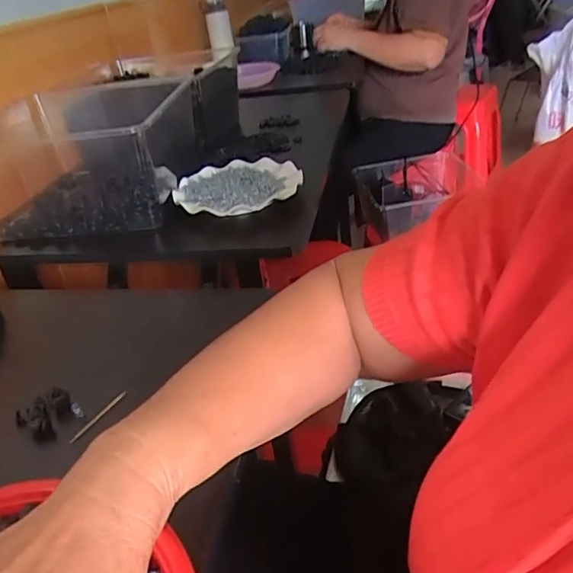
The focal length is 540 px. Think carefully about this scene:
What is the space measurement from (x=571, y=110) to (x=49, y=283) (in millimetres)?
2142

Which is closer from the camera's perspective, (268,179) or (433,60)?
(268,179)

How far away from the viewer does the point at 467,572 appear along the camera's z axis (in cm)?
22.6

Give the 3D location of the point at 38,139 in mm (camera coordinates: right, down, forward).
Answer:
(-393, -232, 847)

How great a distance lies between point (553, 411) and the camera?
222 mm

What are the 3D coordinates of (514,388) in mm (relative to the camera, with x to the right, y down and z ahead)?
(105, 47, 246)

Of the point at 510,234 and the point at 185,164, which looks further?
the point at 185,164

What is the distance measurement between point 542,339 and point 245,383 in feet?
0.535

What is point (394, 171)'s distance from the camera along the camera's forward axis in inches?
66.77

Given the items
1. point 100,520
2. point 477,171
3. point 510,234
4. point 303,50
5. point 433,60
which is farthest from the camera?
point 477,171

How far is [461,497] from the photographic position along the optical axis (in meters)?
0.248

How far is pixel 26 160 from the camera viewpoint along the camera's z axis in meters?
0.886

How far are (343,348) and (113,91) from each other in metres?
0.691

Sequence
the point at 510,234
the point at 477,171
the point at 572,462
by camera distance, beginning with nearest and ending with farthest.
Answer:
the point at 572,462 → the point at 510,234 → the point at 477,171

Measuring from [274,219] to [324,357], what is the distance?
39.2 centimetres

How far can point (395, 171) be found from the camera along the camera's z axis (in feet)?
5.467

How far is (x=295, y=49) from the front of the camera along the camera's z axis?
2049 millimetres

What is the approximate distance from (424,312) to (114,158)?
0.769 metres

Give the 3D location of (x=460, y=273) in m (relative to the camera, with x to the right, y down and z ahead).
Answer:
(0.095, -0.007, 0.292)

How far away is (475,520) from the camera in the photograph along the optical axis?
23.5 cm

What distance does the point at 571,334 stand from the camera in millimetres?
223

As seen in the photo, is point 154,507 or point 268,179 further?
point 268,179

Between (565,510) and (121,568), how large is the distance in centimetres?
17.9
